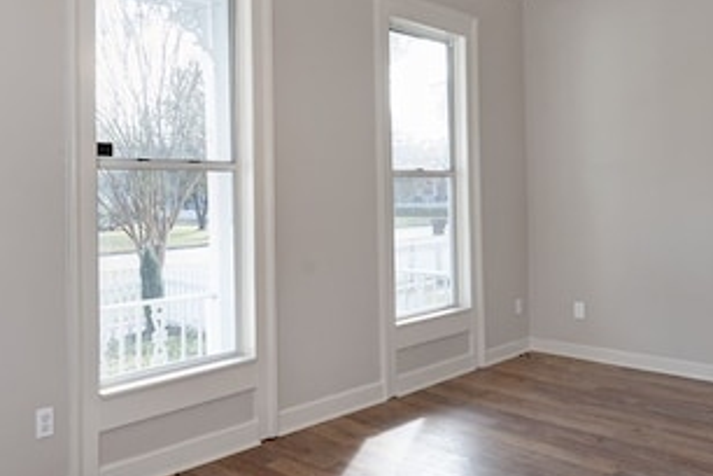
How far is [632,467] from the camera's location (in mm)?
3471

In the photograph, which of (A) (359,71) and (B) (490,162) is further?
(B) (490,162)

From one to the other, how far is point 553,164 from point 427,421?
2.52 metres

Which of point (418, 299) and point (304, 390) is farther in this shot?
point (418, 299)

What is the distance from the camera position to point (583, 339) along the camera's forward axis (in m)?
5.55

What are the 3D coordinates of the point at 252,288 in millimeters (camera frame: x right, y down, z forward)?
(-557, 254, 3558)

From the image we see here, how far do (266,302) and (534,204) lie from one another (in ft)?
9.51

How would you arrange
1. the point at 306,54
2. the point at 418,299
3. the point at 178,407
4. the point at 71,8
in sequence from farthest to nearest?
the point at 418,299 → the point at 306,54 → the point at 178,407 → the point at 71,8

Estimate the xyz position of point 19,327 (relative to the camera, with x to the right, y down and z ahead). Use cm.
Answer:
(-135, 36, 262)

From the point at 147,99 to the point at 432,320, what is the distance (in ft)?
8.22

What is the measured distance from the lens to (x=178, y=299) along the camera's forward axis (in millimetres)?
3360

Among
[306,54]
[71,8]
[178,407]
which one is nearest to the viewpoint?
[71,8]

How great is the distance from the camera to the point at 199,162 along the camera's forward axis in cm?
337

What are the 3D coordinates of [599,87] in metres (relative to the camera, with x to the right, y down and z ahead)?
(1.80, -1.15, 5.32)

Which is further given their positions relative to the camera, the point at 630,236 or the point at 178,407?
the point at 630,236

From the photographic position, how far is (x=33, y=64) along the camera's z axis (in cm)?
261

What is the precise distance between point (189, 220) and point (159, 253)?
0.80ft

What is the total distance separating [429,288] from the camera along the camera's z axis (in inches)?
195

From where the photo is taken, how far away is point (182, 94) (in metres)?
3.35

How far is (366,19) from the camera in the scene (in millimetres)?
4186

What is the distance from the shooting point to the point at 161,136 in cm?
324

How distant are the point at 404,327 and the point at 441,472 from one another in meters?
1.30

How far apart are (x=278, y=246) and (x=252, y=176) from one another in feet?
1.38
